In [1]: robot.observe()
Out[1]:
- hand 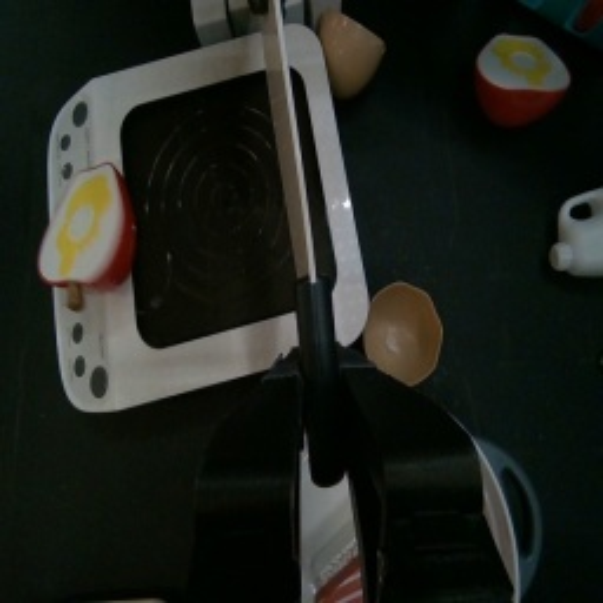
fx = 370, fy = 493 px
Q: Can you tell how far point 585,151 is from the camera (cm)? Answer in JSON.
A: {"estimate_cm": 24.5}
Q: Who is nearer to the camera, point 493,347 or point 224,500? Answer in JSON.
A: {"estimate": "point 224,500"}
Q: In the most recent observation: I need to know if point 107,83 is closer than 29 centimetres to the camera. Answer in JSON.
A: {"estimate": true}
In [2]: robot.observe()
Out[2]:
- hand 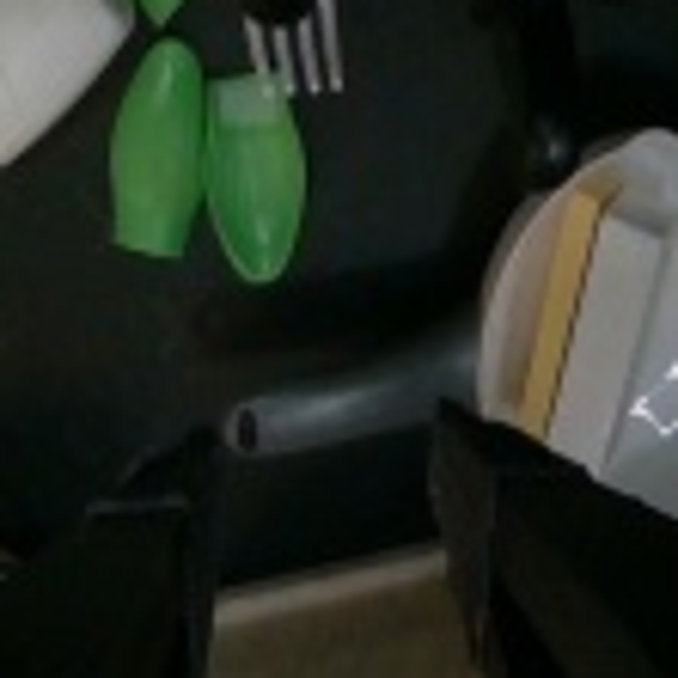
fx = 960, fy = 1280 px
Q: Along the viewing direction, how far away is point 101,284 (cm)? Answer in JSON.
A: {"estimate_cm": 33.4}
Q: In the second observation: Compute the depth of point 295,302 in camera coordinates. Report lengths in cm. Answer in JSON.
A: {"estimate_cm": 34.6}
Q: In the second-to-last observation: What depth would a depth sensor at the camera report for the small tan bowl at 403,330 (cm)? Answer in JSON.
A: {"estimate_cm": 20.3}
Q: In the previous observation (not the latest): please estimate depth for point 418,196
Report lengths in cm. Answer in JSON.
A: {"estimate_cm": 24.1}
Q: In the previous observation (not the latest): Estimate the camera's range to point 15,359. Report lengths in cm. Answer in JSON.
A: {"estimate_cm": 22.5}
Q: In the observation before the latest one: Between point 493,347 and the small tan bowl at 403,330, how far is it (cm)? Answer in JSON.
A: {"estimate_cm": 6.4}
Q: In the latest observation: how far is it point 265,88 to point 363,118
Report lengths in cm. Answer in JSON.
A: {"estimate_cm": 3.5}
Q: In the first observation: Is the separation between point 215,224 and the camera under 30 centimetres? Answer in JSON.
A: {"estimate": true}
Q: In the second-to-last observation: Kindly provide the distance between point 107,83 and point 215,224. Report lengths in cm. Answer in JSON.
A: {"estimate_cm": 9.8}
